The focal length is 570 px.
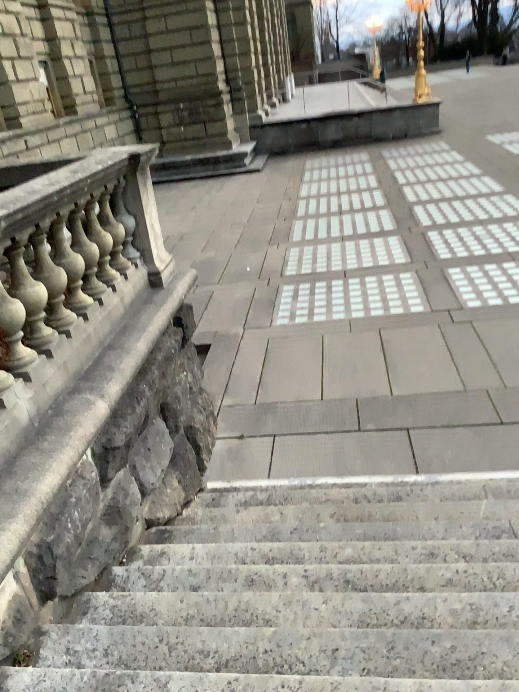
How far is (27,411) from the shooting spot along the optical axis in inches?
112

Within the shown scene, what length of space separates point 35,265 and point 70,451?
1070mm

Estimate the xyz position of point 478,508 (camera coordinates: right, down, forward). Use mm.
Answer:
(1449, 1117, 3770)

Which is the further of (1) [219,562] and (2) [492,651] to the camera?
(1) [219,562]

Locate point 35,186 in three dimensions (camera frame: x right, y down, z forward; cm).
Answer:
(-121, -83, 311)

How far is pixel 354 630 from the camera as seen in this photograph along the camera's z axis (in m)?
2.37

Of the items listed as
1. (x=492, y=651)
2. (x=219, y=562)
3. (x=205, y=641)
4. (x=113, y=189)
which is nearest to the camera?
(x=492, y=651)

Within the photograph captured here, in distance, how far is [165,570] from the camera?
10.4 ft

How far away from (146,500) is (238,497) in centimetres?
83

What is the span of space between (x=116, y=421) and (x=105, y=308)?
85 cm

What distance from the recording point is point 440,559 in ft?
9.99

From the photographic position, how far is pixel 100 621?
2594 mm

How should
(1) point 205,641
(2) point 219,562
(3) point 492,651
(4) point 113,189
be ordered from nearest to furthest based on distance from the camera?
(3) point 492,651, (1) point 205,641, (2) point 219,562, (4) point 113,189

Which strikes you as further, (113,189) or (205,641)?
(113,189)

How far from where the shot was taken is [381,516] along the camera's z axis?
3820 mm

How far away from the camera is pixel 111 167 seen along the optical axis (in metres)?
3.90

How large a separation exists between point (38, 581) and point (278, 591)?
43.9 inches

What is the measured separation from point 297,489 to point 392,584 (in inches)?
75.5

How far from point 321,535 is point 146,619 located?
1.31m

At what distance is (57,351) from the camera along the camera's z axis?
3230 millimetres

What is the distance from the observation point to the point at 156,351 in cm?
411

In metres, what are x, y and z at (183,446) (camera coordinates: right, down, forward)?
(-0.61, 0.88, 4.70)
